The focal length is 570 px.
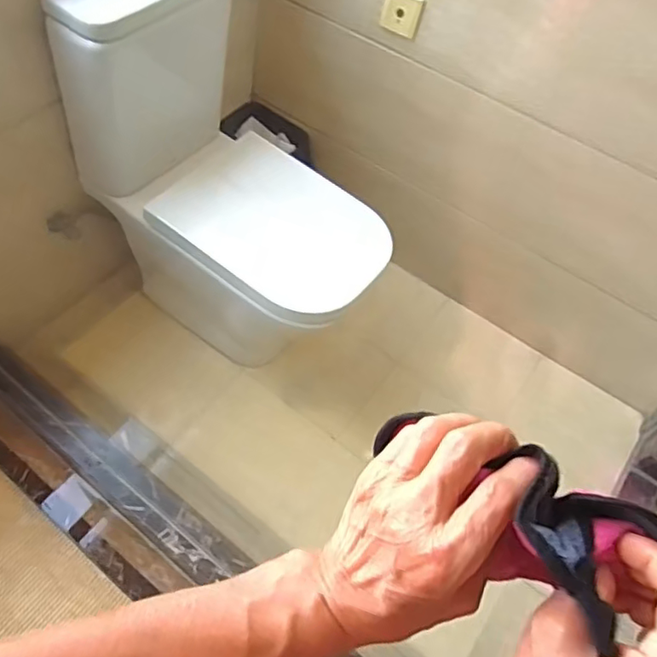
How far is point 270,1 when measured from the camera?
4.477 ft

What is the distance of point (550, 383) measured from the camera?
1631mm

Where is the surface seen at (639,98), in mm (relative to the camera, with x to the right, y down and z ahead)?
(572, -431, 1189)

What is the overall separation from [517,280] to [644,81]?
572 millimetres

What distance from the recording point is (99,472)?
3.769 feet

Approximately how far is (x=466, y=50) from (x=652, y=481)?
1.07 meters

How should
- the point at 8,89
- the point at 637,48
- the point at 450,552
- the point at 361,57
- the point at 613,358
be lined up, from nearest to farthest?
1. the point at 450,552
2. the point at 8,89
3. the point at 637,48
4. the point at 361,57
5. the point at 613,358

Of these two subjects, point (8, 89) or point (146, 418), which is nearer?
point (8, 89)

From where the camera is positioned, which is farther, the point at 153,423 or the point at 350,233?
the point at 153,423

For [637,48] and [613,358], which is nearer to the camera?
[637,48]

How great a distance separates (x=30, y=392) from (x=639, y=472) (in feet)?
4.75

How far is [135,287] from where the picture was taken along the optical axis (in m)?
1.52

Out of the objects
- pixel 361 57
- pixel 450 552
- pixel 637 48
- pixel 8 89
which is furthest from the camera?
pixel 361 57

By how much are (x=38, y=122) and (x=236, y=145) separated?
0.42 meters

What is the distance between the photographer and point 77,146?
44.55 inches

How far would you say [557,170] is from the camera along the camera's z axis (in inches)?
55.39

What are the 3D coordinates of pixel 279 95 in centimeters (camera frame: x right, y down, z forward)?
(-13.8, -61.7, 153.5)

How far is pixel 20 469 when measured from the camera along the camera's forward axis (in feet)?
3.96

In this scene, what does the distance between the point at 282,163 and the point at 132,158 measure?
0.33 meters

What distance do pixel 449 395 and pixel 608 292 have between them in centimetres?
45.5

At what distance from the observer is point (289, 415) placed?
1.49 metres

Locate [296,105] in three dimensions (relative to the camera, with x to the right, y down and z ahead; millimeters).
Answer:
(-95, -589, 1533)

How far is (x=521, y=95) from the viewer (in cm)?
127.7
